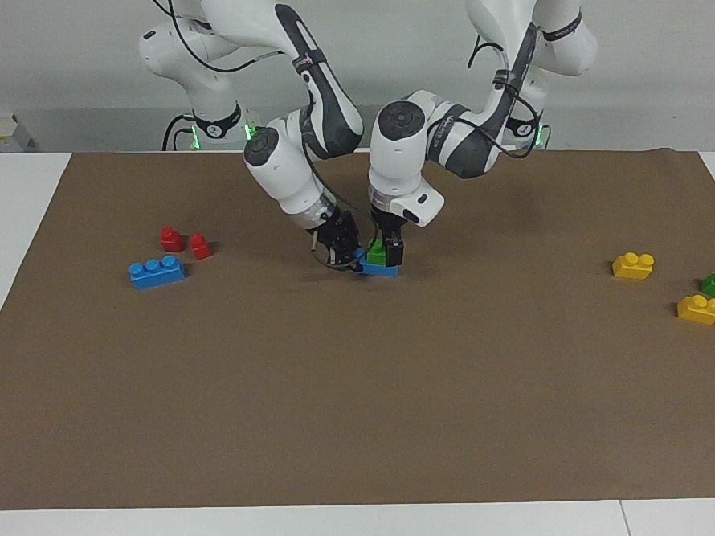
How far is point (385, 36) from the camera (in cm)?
168.6
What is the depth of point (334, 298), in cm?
99.5
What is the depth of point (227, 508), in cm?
77.3
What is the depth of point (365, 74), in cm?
179.6
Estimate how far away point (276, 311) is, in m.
0.98
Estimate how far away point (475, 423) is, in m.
0.86
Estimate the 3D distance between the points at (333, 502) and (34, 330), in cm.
65.4
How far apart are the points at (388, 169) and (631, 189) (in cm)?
72.9
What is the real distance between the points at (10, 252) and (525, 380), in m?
1.09
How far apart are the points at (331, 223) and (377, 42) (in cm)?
104.2
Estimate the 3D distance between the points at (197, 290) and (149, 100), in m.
1.16
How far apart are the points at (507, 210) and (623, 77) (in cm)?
110.3
